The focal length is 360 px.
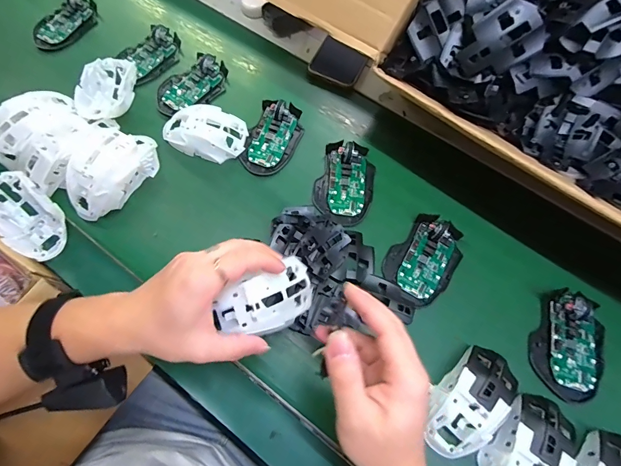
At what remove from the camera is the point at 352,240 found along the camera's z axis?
429 millimetres

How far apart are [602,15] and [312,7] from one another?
25.5 centimetres

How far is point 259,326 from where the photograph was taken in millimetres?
313

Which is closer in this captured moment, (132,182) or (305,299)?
(305,299)

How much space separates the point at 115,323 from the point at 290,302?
0.150m

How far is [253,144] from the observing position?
18.54 inches

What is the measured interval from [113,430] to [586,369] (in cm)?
57.8

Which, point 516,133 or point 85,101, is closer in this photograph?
point 516,133

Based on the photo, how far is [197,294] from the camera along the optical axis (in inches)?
10.63

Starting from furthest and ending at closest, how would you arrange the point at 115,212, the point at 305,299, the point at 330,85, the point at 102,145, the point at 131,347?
the point at 330,85
the point at 115,212
the point at 102,145
the point at 305,299
the point at 131,347

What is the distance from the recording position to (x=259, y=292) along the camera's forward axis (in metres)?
0.310

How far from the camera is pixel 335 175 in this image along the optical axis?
466 mm

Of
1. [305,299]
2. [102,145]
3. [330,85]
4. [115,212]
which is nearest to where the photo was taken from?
[305,299]

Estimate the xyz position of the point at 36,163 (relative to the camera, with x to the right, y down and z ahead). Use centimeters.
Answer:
(-33.2, -8.4, 39.3)

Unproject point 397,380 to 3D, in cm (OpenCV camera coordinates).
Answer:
(6.3, 11.0, 27.4)

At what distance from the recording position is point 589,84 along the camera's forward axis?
374 mm

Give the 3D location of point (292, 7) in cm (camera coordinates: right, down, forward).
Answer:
(-2.2, -24.5, 38.7)

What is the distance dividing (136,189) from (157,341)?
0.242 meters

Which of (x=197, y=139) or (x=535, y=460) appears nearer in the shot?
(x=535, y=460)

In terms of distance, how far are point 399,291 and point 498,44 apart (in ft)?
0.841

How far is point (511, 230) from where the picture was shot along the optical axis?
2.167 feet

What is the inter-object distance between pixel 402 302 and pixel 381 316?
4.92 inches

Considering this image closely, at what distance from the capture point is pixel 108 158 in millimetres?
387
